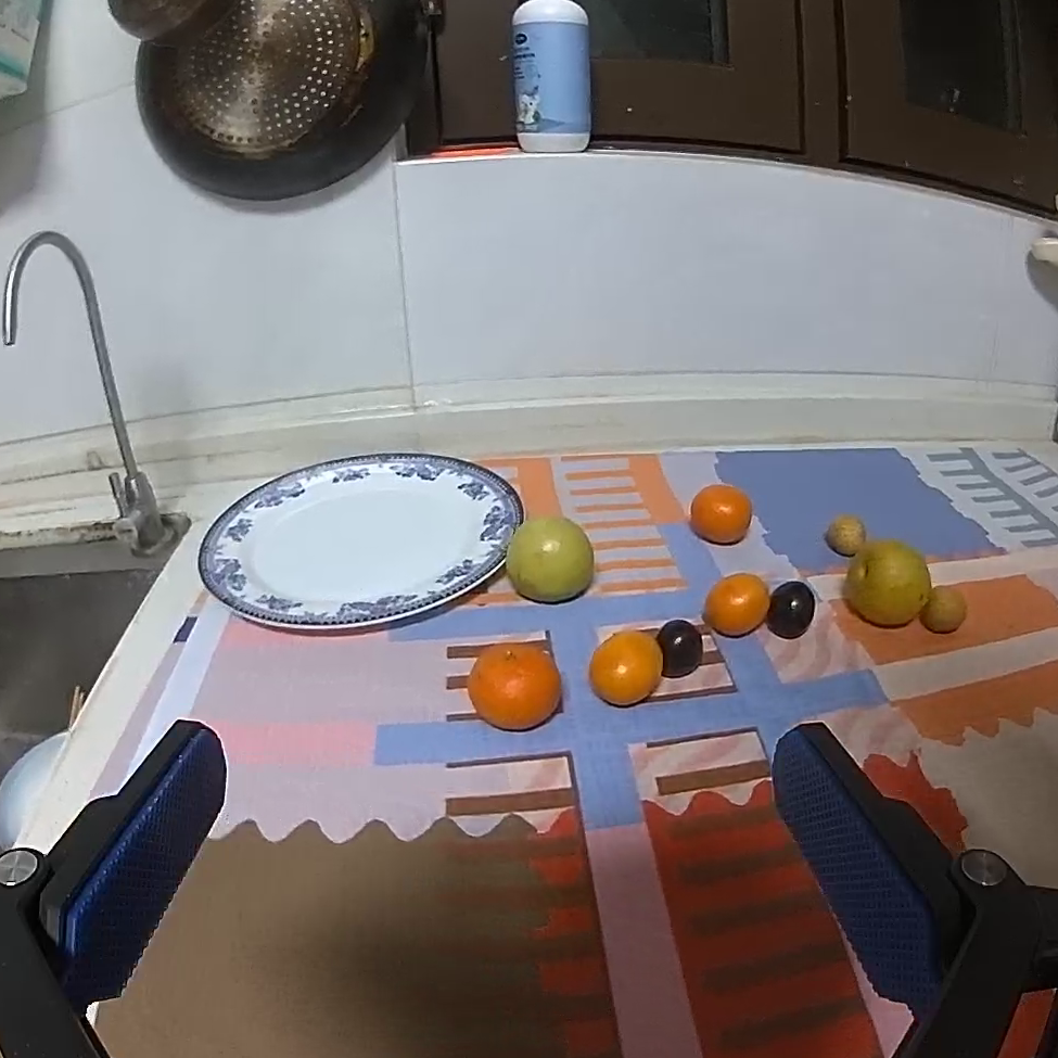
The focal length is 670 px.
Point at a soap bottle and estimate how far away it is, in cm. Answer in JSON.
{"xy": [551, 27], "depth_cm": 39.4}
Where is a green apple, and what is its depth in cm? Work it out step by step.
Pixel: (551, 551)
Edge pixels: (506, 559), (593, 559)
Apparent span = 593 − 506 = 87 px
Actual span ≈ 4.8 cm
Depth = focal length × actual span ÷ apparent span = 670 × 4.8 ÷ 87 = 37.0 cm
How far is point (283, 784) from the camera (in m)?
0.268
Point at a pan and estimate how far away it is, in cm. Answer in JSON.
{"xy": [304, 77], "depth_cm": 36.6}
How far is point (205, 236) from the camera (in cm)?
45.7
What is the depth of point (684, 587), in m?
0.381
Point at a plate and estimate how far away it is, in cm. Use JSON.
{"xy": [353, 542], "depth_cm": 44.1}
